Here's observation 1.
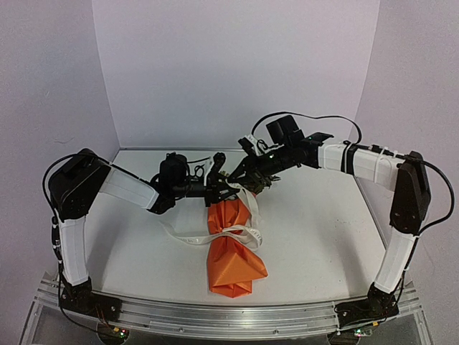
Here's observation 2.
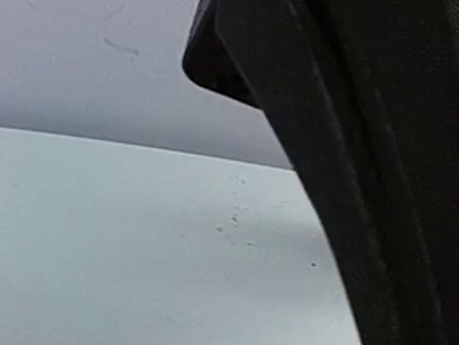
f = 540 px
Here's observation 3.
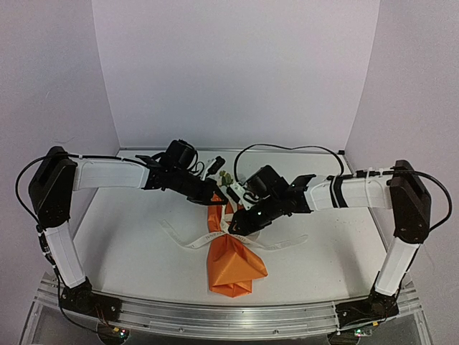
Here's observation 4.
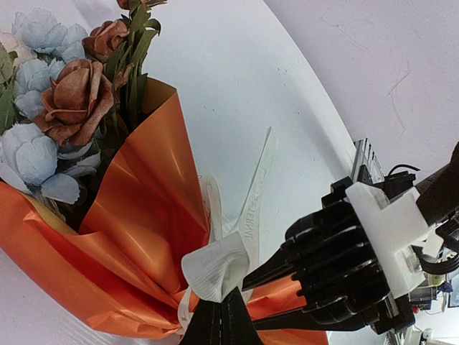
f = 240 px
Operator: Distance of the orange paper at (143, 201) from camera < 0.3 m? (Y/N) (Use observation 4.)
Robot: Y.
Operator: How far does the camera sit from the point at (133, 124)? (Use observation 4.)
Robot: 0.164 m.
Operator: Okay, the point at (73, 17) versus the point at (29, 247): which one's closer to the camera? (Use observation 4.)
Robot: The point at (29, 247).
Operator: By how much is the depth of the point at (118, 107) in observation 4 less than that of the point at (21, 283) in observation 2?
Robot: 0.220 m.
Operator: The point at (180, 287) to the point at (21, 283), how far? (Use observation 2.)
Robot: 0.122 m.
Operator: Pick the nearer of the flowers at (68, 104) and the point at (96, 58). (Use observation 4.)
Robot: The flowers at (68, 104).
